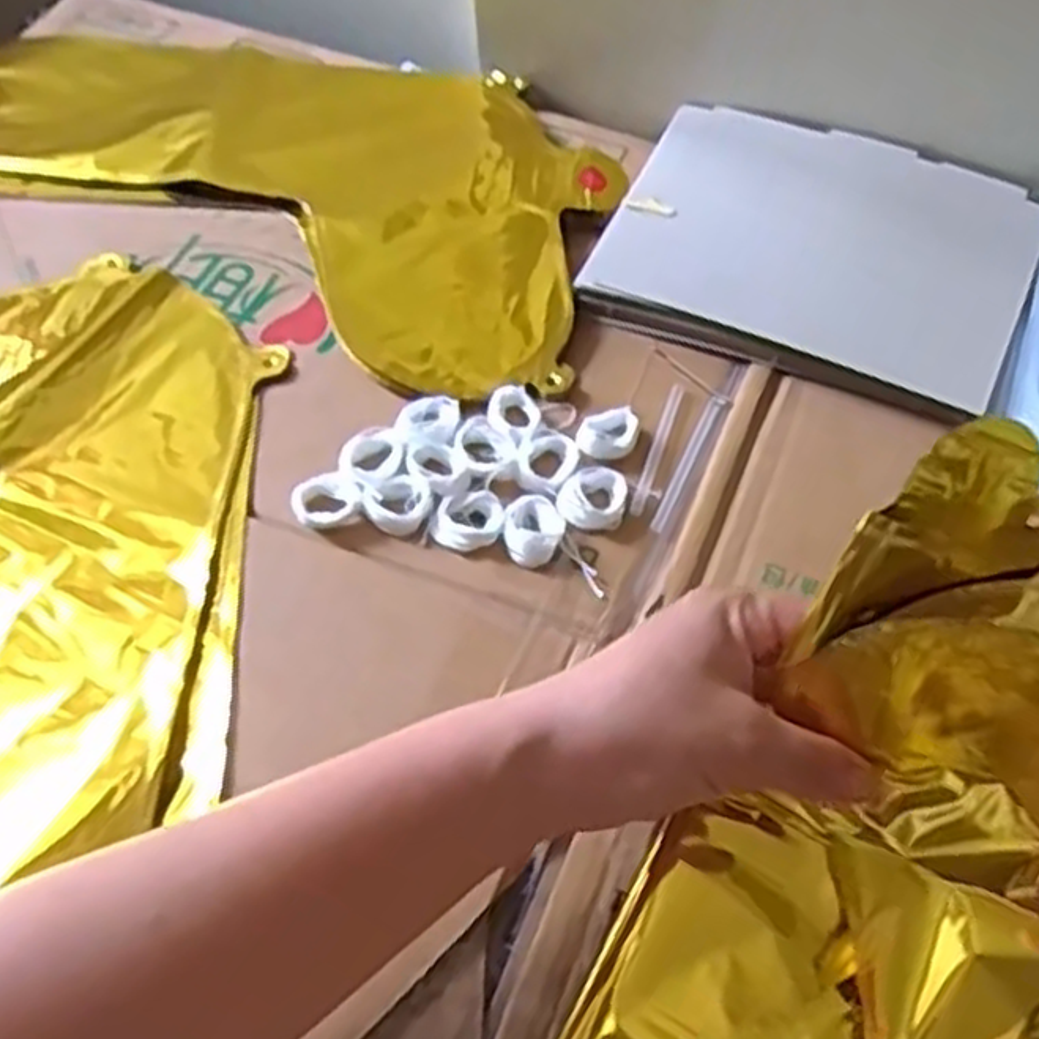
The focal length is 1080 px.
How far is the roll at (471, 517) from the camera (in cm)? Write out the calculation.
Opposite edges: (429, 521), (504, 521)
Actual size ≈ 3.2 cm
Size in pixels = 504 - 429 = 75 px
Depth = focal length · actual size / size in pixels = 1080 · 3.2 / 75 = 46.1 cm
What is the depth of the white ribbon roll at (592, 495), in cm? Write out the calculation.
Opposite edges: (554, 499), (628, 499)
Actual size ≈ 3.2 cm
Size in pixels = 628 - 554 = 74 px
Depth = focal length · actual size / size in pixels = 1080 · 3.2 / 74 = 46.7 cm
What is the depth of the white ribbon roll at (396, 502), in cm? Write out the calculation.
Opposite edges: (359, 504), (434, 504)
Actual size ≈ 3.1 cm
Size in pixels = 434 - 359 = 75 px
Depth = focal length · actual size / size in pixels = 1080 · 3.1 / 75 = 44.6 cm
